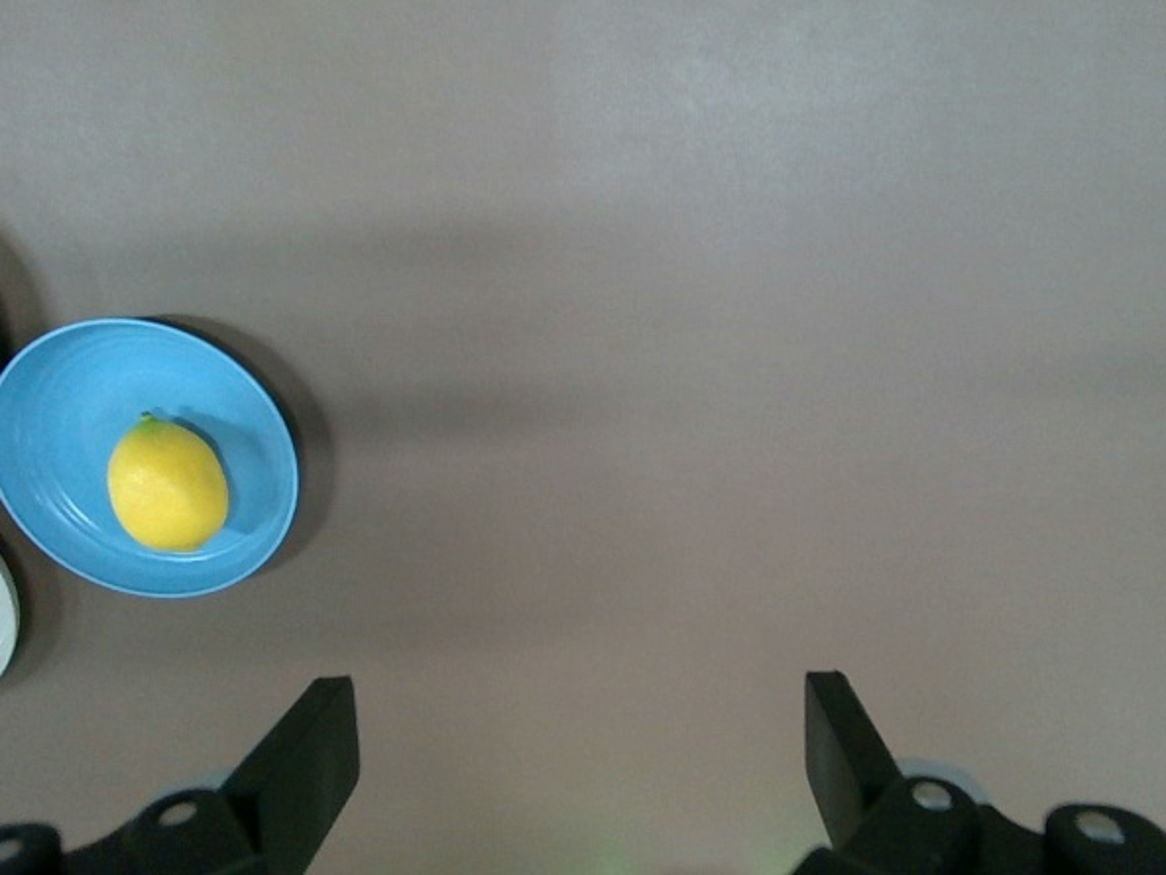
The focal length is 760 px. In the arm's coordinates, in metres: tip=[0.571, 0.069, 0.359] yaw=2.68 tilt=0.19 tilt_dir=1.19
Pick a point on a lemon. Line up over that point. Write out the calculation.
Lemon: at (168, 482)
Where the gripper would land: (603, 334)
Gap right in the image ≈ -0.271 m
Gap up in the image ≈ -0.077 m
Image right, in the arm's axes = (cos(yaw), sin(yaw)) = (cos(2.68), sin(2.68)) = (-0.895, 0.445)
Image up, in the arm's axes = (-sin(yaw), cos(yaw)) = (-0.445, -0.895)
Move = gap right × image right + gap up × image up = -0.271 × (-0.895, 0.445) + (-0.077) × (-0.445, -0.895) = (0.277, -0.052) m
New position = tip + move = (0.571, 0.069) + (0.277, -0.052) = (0.848, 0.017) m
Distance to move = √(0.277² + (-0.052)²) = 0.282 m
Lined up already (within 0.02 m)? 0.282 ≥ 0.02, so no
